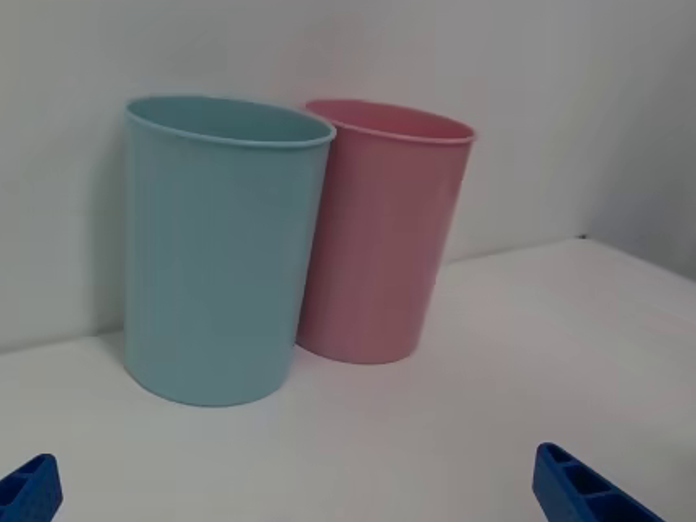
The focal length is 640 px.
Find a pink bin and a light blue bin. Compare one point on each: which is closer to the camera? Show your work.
Pink bin: pixel (387, 195), depth ≈ 54.2 cm
Light blue bin: pixel (220, 225), depth ≈ 45.1 cm
Depths: 45.1 < 54.2
Answer: light blue bin
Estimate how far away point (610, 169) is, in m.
1.024
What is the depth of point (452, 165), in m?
0.551
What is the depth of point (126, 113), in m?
0.489
